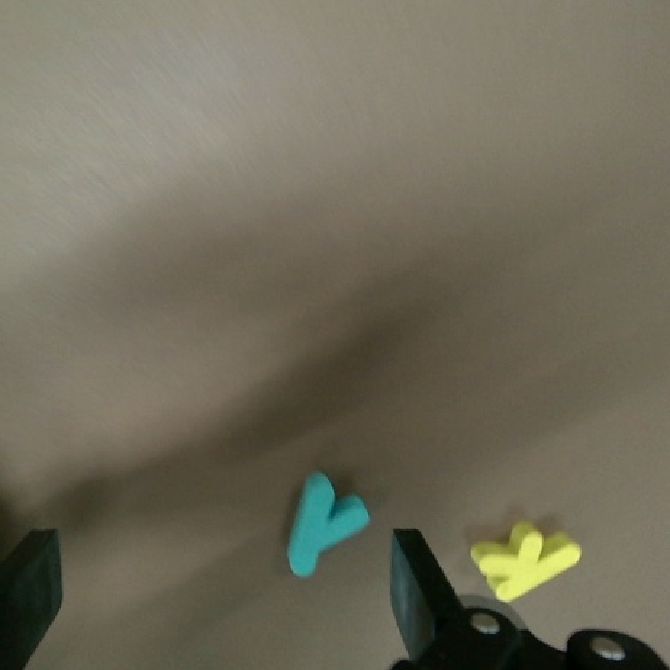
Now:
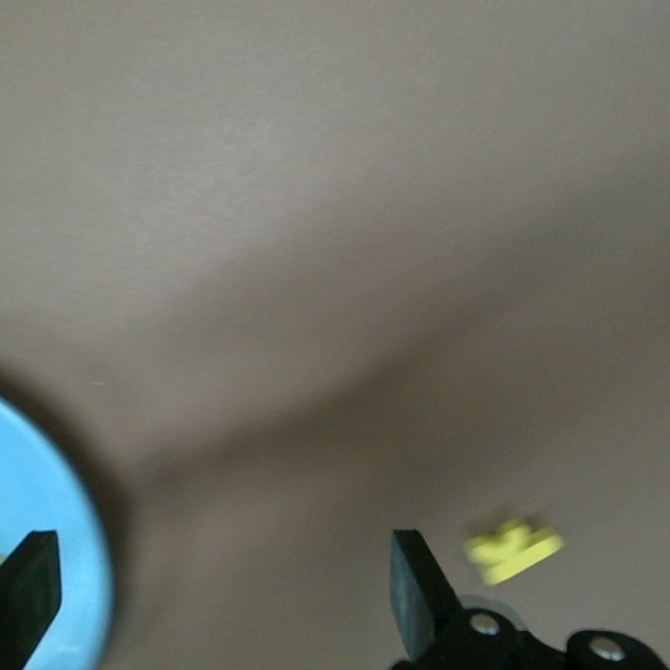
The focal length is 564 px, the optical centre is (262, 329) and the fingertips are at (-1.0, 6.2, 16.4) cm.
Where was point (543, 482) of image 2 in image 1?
[561, 476]
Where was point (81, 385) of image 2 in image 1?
out of view
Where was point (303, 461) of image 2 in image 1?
[258, 458]
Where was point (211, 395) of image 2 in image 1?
[130, 367]
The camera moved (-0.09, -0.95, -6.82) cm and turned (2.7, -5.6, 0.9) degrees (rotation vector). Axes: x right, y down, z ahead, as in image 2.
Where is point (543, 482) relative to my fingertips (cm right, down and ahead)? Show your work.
Match in image 1: (561, 476)
Lens distortion: small
Corrected for the turn = (561, 476) rotated by (-2.7, 5.6, -0.9) degrees = (643, 509)
Disparity in x = 643 - 543 = 100 px
Pixels from centre = 643 - 262 = 381 px
Depth = (focal length × move right - pixels from centre × move ahead) / disparity = (564 × (-0.09) - 381 × (-6.82)) / 100 = (-50.76 - (-2598.42)) / 100 = 2547.66 / 100 = 25.5 cm
Right of the camera = (x - centre x) × depth / focal length = (543 - 262) × 25.5 / 564 = 12.7 cm
Down from the camera = (y - centre y) × depth / focal length = (482 - 329) × 25.5 / 564 = 6.9 cm
Offset = (right, down, depth) - fingertips = (12.7, 6.9, 25.5) - (-1.0, 6.2, 16.4) = (13.7, 0.7, 9.1) cm
Would closing now pinch that exact spot? no
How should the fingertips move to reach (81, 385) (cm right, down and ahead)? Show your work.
Match in image 1: out of view, so can't triangulate
Depth by eye ≈ 25.0 cm
Right of the camera = (x - centre x) × depth / focal length = (81 - 262) × 25.0 / 564 = -8.0 cm
Down from the camera = (y - centre y) × depth / focal length = (385 - 329) × 25.0 / 564 = 2.5 cm
Offset = (right, down, depth) - fingertips = (-8.0, 2.5, 25.0) - (-1.0, 6.2, 16.4) = (-7.0, -3.7, 8.6) cm
Would closing now pinch that exact spot? no
